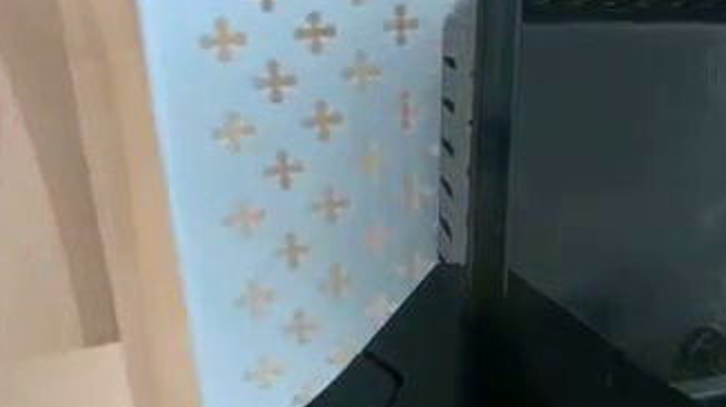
Prompt: Which sits closer to the camera, the spot at (96,283) or the spot at (286,390), in this frame? Format: JSON
Response: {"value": "spot at (286,390)"}

Prompt: Which sits closer to the camera, the spot at (640,50) or the spot at (12,308), in this frame? Format: JSON
Response: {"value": "spot at (640,50)"}

Prompt: Which sits closer to the camera, the spot at (5,145) or the spot at (152,110), in this frame? Format: JSON
Response: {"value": "spot at (152,110)"}

